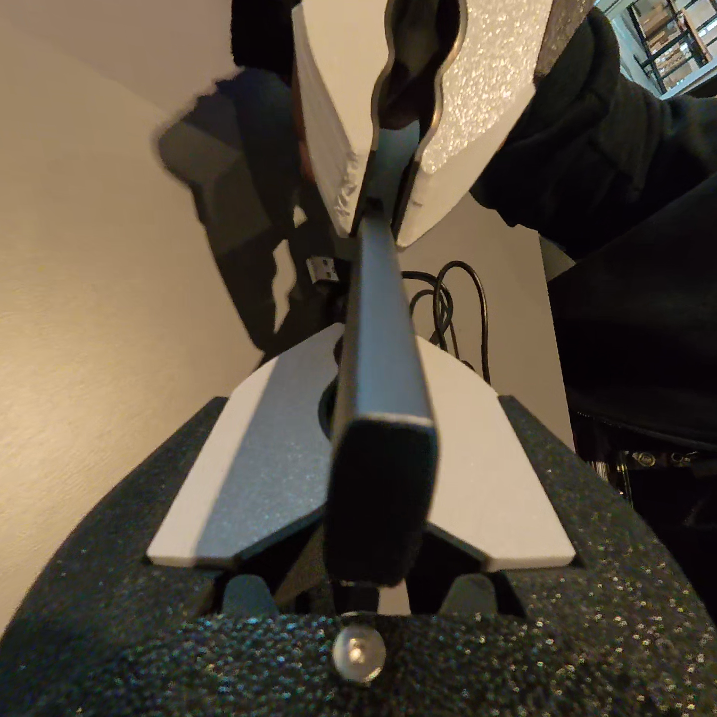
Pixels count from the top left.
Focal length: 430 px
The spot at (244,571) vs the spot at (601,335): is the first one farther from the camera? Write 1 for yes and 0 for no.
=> 0
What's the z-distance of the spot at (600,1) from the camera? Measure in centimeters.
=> 229.2
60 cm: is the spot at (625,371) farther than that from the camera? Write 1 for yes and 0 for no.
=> 0
